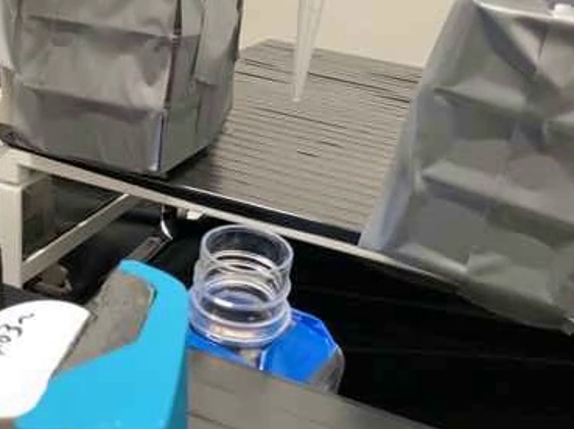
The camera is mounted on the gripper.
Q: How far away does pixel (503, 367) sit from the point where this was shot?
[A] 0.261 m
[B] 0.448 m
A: B
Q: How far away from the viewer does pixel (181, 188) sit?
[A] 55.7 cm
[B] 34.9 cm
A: B
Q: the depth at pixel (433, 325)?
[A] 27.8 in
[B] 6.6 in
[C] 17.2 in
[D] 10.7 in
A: C
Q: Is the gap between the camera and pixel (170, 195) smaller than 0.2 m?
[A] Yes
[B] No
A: B
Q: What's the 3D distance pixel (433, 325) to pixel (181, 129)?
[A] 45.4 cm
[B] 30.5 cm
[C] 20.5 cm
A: C
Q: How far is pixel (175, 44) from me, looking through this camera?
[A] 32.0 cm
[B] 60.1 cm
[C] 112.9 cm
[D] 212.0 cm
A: A
